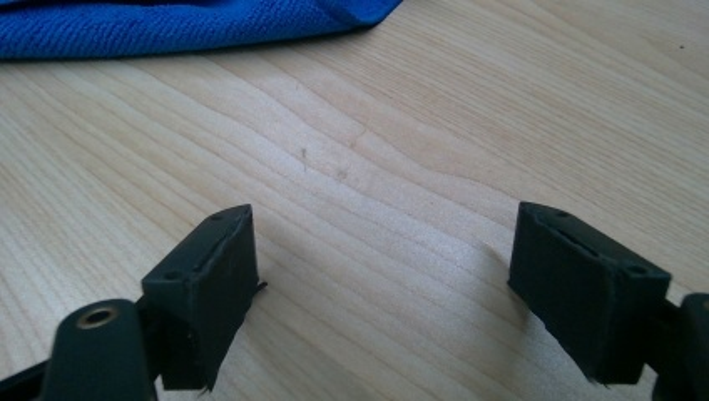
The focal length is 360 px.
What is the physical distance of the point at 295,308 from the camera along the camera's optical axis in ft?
0.328

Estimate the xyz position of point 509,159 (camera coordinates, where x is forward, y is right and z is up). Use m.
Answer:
(0.125, 0.054, 0.014)

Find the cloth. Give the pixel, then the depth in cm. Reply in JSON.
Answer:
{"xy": [184, 25], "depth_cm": 14.3}

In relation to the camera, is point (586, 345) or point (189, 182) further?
point (189, 182)

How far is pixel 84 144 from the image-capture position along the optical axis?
127mm

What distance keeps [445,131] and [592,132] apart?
5.4cm

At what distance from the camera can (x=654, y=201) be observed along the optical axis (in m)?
0.117

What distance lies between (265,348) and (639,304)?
0.082 metres

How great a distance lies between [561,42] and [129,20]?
177mm

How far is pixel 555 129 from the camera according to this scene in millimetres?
132

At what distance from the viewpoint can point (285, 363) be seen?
0.306 feet

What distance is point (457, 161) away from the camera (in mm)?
125

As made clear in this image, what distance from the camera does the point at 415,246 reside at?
109mm

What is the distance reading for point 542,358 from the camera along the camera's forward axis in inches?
3.70

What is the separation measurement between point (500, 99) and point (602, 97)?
40 mm

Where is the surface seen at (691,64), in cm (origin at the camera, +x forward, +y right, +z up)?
(14.8, 13.8, 5.6)

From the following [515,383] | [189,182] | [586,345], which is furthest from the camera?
[189,182]

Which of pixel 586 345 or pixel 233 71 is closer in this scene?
pixel 586 345
